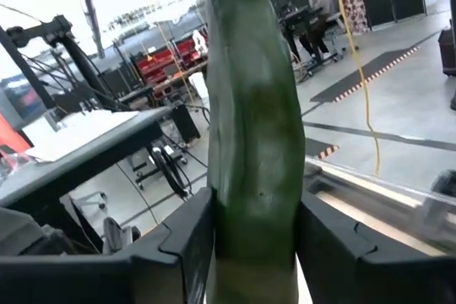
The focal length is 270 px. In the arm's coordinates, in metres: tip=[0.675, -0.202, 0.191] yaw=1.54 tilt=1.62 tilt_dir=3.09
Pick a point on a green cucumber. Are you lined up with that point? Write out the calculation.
Green cucumber: pixel (253, 127)
Where the gripper would land if lowered vertically: (253, 200)
Error right in the image ≈ 0.011 m
Error up in the image ≈ -0.012 m, after correcting for the viewing angle (in raw pixels, the point is above the landing spot)
Image right, in the arm's axes = (cos(yaw), sin(yaw)) = (cos(1.54), sin(1.54)) = (0.031, 1.000)
Image up, in the arm's axes = (-sin(yaw), cos(yaw)) = (-1.000, 0.031)
Move = error right × image right + error up × image up = 0.011 × (0.031, 1.000) + (-0.012) × (-1.000, 0.031) = (0.012, 0.011) m
Target = tip + move = (0.675, -0.202) + (0.012, 0.011) = (0.687, -0.191) m
Length of the move = √(0.012² + 0.011²) = 0.016 m
Lined up (within 0.02 m)? 0.016 < 0.02, so yes
